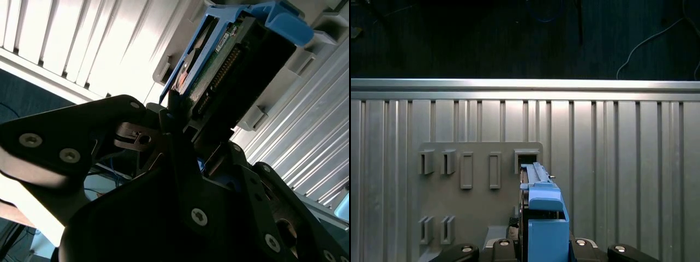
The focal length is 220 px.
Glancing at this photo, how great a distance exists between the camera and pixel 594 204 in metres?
0.373

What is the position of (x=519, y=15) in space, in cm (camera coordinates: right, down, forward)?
(-3.3, -65.6, 118.6)

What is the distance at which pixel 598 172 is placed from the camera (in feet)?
1.230

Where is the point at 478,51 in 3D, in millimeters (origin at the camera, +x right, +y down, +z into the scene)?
(-256, -448, 1175)

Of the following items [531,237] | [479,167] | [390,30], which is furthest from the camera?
[390,30]

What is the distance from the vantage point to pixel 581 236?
1.219 feet

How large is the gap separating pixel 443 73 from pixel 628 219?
1119 mm

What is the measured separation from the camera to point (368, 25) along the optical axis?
116.1 centimetres

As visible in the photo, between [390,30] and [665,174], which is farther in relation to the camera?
[390,30]

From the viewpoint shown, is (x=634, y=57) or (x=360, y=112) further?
(x=634, y=57)

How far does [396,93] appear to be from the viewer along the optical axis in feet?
1.195

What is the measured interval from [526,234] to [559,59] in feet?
3.860

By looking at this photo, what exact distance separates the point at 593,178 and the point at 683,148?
171 mm

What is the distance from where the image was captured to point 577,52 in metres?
1.186

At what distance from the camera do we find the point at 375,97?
14.29 inches

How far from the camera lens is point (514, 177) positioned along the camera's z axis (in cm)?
36.2

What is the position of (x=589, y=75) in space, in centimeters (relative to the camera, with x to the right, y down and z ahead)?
(35.2, -31.7, 118.6)

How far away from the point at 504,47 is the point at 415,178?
3.232 ft

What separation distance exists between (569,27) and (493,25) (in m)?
0.422

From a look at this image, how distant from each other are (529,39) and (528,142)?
976 millimetres

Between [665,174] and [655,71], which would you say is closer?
[665,174]

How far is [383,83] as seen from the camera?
0.363m

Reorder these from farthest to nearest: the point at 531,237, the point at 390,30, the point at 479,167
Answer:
1. the point at 390,30
2. the point at 479,167
3. the point at 531,237
